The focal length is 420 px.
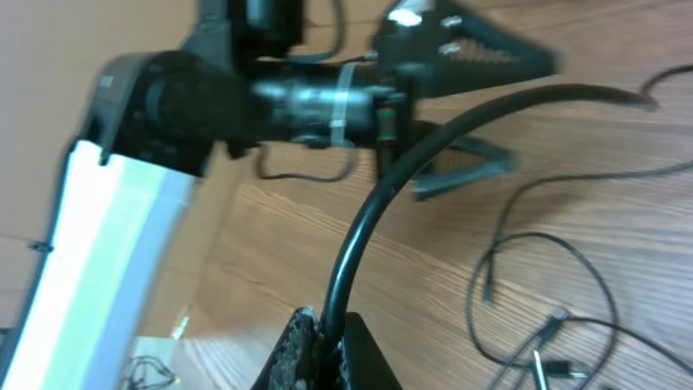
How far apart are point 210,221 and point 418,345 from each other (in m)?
0.563

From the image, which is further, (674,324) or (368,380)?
(674,324)

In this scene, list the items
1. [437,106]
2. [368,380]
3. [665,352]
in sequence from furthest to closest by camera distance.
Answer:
[437,106], [665,352], [368,380]

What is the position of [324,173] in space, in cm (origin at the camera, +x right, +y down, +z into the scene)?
(-4.1, -4.0, 75.7)

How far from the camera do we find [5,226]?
25.98 inches

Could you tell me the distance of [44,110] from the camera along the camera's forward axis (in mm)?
660

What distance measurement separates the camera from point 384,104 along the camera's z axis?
9.42 inches

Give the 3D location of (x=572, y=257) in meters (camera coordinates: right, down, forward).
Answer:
(0.245, 0.068, 0.455)

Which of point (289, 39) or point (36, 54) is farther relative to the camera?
point (36, 54)

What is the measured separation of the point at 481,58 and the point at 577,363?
354 millimetres

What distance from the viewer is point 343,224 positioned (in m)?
0.690

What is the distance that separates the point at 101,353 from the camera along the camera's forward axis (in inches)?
8.90

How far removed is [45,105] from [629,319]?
85.2 cm

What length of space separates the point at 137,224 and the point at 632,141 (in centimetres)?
48.4

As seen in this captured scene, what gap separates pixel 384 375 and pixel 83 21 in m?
0.817

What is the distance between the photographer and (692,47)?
1.428 feet

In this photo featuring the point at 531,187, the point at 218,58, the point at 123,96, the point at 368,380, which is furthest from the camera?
the point at 531,187

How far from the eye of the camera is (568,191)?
18.75 inches

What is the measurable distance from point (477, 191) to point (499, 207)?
0.038 meters

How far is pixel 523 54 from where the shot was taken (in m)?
0.223

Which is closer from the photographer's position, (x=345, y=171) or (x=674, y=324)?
(x=674, y=324)

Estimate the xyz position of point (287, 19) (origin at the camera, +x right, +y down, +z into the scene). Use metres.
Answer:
(-0.037, -0.110, 0.256)

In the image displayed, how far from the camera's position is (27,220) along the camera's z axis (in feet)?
2.223
